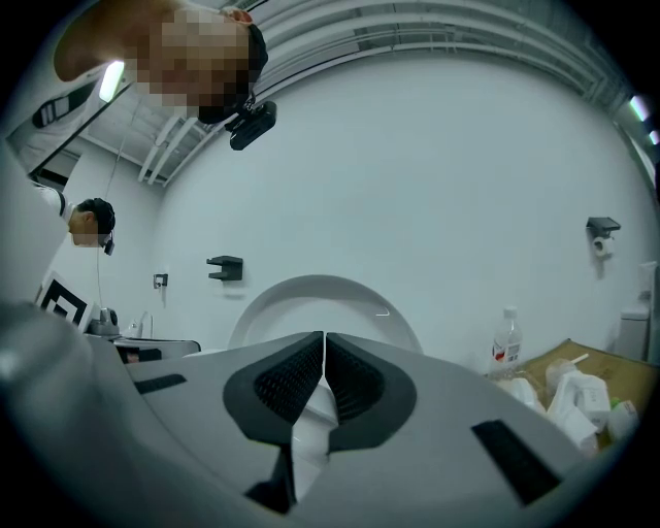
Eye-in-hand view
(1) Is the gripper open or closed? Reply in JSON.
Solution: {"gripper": "nearly closed, tips together"}
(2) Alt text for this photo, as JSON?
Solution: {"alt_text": "Fisheye view past a grey gripper toward a round white plate, with a plastic bottle and clutter on the right and two people in headgear on the left"}
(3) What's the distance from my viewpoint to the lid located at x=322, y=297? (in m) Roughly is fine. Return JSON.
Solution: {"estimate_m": 0.26}
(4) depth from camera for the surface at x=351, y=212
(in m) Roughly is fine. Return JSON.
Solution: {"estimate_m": 0.51}
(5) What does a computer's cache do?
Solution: A cache keeps frequently used data close at hand so it can be accessed faster.
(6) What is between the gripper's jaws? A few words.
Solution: Something white, unclear if held
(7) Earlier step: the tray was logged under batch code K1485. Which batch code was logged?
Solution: The tray was logged under batch code K1485.
